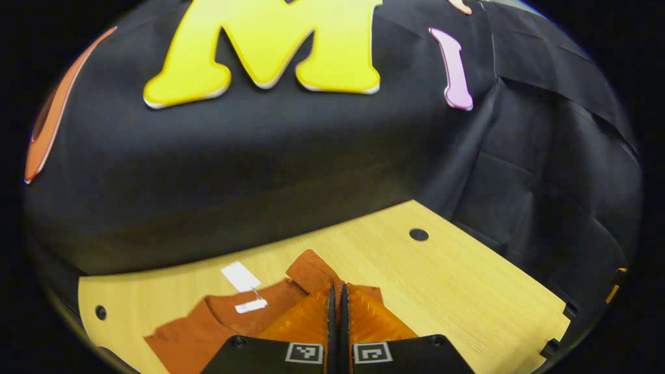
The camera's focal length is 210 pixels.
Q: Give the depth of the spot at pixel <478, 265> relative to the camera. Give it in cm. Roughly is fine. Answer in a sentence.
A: The range from the camera to the spot at pixel <478, 265> is 38 cm.
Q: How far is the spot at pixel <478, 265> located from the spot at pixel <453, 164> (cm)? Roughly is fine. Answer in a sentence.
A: The distance of the spot at pixel <478, 265> from the spot at pixel <453, 164> is about 38 cm.
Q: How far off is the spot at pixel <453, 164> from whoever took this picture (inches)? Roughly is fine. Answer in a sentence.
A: Seen from the camera, the spot at pixel <453, 164> lies at a depth of 24 in.
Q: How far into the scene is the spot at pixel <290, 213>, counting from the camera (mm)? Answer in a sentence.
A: The camera is separated from the spot at pixel <290, 213> by 400 mm.
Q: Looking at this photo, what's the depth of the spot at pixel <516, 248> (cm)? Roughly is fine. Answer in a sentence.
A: The distance between the lens and the spot at pixel <516, 248> is 56 cm.
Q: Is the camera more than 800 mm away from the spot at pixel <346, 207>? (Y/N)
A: N.
